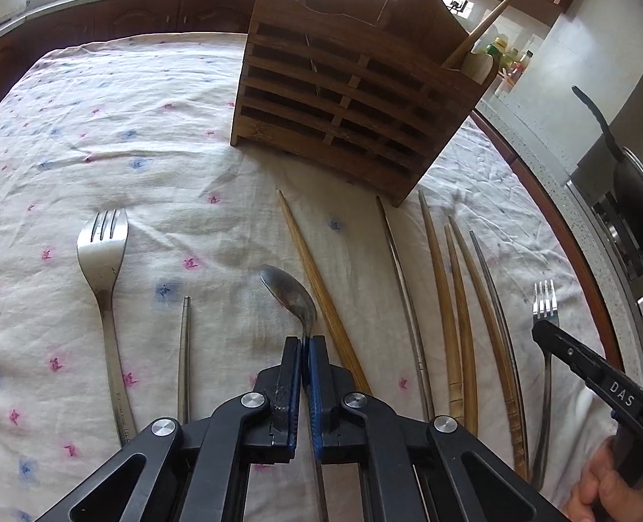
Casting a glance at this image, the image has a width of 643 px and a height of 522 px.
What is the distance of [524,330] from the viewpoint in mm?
204

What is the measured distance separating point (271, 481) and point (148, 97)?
0.300m

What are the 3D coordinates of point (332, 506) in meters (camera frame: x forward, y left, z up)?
(0.094, -0.007, -0.108)

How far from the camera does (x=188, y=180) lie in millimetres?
164

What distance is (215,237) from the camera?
14.9cm

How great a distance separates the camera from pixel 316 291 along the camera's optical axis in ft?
0.500

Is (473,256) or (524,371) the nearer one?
(524,371)

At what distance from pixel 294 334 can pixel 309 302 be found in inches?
0.74

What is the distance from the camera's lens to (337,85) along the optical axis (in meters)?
0.155

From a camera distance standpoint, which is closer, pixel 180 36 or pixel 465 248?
pixel 465 248

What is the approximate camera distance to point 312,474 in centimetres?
10.1

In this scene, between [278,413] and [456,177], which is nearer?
[278,413]

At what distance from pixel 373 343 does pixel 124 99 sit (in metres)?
0.287

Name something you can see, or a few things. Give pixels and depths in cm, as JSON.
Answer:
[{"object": "wooden utensil holder", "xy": [353, 98], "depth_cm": 16.0}, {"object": "wooden chopstick", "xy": [316, 281], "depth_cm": 15.5}, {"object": "thin metal chopstick", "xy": [185, 352], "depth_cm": 11.2}, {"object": "spoon", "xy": [290, 290], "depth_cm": 14.6}, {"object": "large fork", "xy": [104, 262], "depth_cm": 10.6}, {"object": "floral tablecloth", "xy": [80, 140], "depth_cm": 15.0}]

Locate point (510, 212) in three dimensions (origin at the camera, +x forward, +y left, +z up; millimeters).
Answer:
(317, -247, 64)

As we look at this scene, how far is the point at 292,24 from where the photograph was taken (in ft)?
0.409

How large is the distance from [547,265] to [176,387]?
39.8 cm

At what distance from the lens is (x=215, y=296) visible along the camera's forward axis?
131 mm
